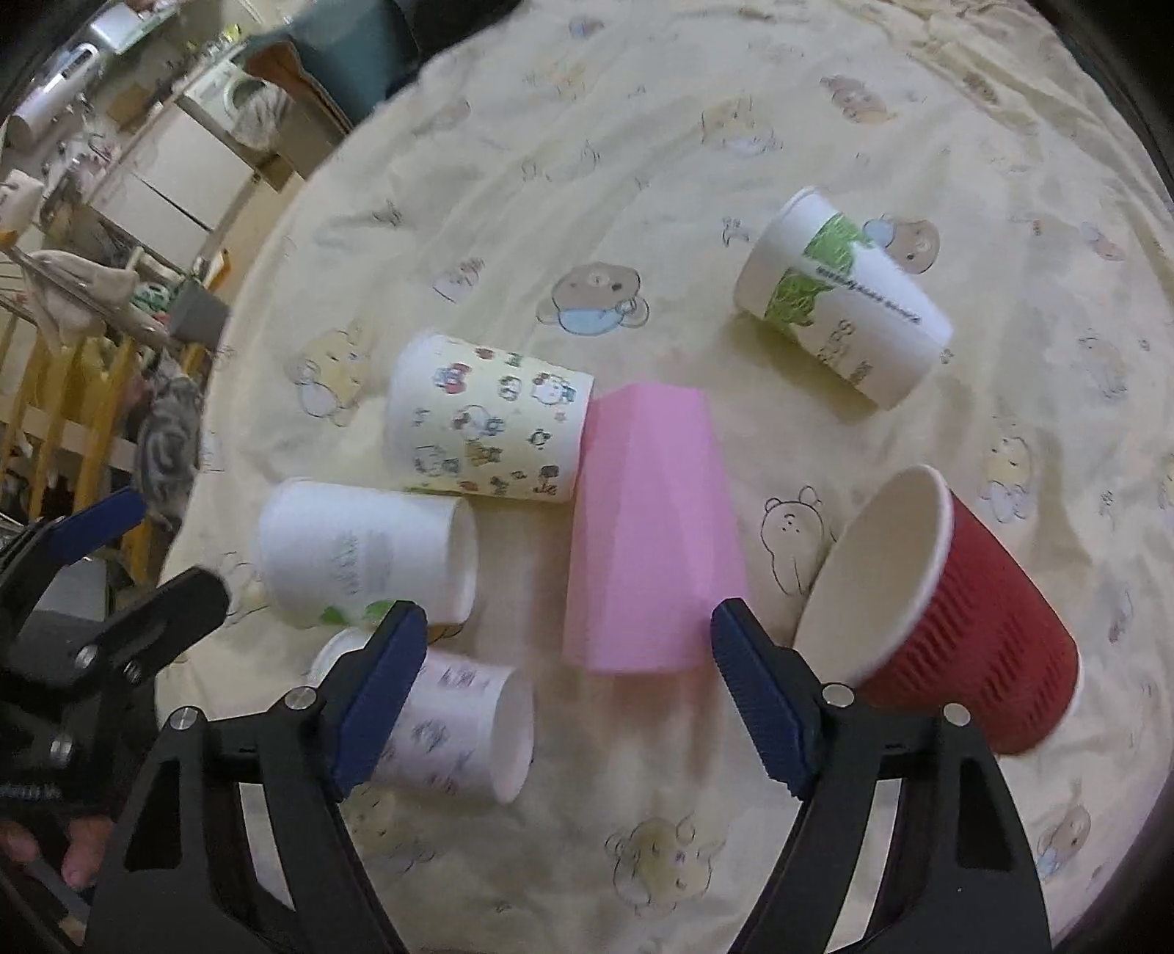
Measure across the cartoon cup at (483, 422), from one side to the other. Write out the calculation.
Actual span ≈ 5.9 cm
Opposite edges: (471, 494), (497, 349)
Apparent span = √((497 − 471)² + (494 − 349)²) = 147 px
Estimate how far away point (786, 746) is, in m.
0.064
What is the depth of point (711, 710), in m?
0.159
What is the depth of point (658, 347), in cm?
20.6
